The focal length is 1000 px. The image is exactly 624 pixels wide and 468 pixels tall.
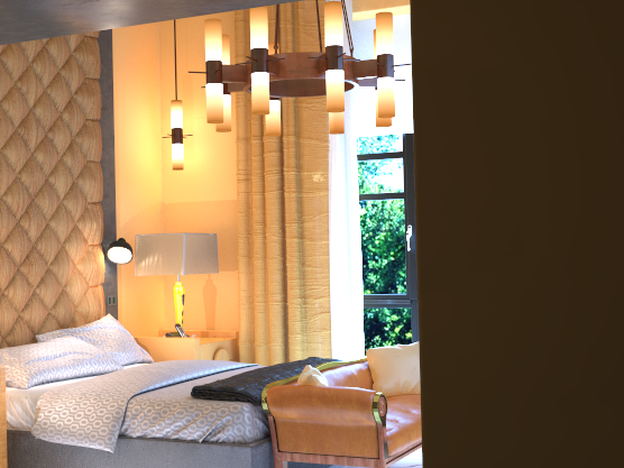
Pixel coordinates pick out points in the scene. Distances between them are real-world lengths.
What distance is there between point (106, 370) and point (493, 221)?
15.0 feet

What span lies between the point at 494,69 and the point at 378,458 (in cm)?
308

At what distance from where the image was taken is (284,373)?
550 cm

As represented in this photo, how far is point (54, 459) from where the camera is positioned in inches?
206

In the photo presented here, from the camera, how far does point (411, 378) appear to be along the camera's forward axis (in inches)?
232

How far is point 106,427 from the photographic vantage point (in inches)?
199

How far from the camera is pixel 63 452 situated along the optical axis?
205 inches

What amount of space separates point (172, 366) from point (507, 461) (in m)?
4.12

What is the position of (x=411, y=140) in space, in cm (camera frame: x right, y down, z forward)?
(72, -68, 729)

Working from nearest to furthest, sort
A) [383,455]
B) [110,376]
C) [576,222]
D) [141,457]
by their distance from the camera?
1. [576,222]
2. [383,455]
3. [141,457]
4. [110,376]

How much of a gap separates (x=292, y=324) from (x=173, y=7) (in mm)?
4056

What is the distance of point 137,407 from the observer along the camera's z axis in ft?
16.7

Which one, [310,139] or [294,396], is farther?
[310,139]

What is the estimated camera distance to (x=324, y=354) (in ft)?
23.5

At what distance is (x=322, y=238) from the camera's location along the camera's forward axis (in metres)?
7.16

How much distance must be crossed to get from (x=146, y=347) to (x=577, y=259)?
557cm

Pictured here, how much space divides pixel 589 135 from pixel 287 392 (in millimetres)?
3185

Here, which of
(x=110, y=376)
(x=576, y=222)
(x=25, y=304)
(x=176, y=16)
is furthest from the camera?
(x=25, y=304)

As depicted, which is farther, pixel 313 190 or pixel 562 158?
pixel 313 190

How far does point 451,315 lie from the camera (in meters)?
1.96

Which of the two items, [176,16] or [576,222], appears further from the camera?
[176,16]

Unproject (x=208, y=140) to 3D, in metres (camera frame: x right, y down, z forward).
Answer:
(-0.81, -0.73, 7.73)

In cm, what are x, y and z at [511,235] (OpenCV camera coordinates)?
(38, 0, 192)
